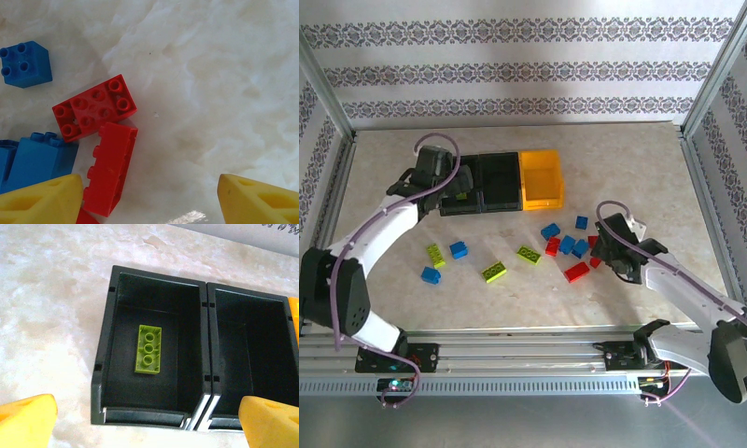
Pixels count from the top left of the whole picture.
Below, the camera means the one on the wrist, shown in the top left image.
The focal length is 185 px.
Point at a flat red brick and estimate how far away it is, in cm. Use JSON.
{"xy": [95, 108], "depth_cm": 14.2}
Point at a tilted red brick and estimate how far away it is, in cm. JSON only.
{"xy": [111, 168], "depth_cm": 12.6}
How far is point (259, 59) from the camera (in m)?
0.15
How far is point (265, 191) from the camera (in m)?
0.07
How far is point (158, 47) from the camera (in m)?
0.16
